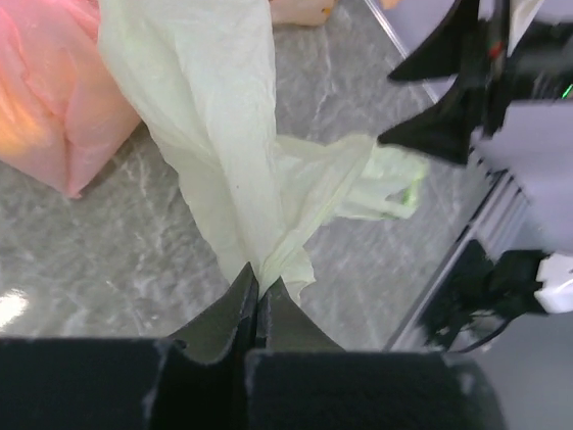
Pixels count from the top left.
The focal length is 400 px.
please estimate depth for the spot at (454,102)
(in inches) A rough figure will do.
The camera is 11 in from the spot at (454,102).
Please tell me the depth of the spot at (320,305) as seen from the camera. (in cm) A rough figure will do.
52 cm.
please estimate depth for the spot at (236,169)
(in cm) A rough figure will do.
Roughly 16 cm from the viewpoint.
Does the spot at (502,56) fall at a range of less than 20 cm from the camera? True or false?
false
